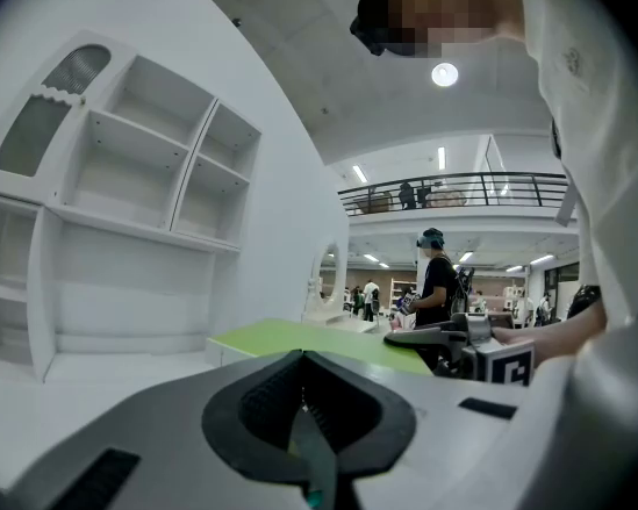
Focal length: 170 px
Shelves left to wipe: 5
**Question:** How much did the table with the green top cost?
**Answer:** I can't tell from the photo

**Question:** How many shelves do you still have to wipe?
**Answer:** 5 shelves

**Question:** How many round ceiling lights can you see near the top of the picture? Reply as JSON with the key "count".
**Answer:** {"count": 1}

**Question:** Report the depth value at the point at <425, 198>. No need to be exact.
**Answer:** Around 3923 mm

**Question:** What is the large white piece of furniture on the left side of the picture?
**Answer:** A shelving unit

